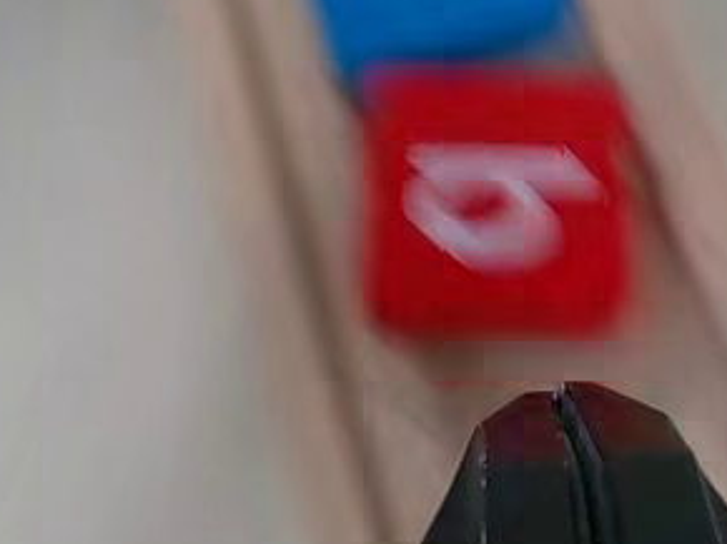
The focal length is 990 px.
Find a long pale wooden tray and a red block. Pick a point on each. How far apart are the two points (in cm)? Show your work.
Long pale wooden tray: at (715, 352), depth ≈ 11.8 cm
Red block: at (500, 201), depth ≈ 11.1 cm
Difference across the image ≈ 3.1 cm
Depth difference = 11.8 - 11.1 = 0.7 cm
Total distance = √(difference across the image² + depth difference²) = √(3.1² + 0.7²) = 3.2 cm
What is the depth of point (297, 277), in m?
0.122
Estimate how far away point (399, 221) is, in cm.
11.2
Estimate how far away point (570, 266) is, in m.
0.110
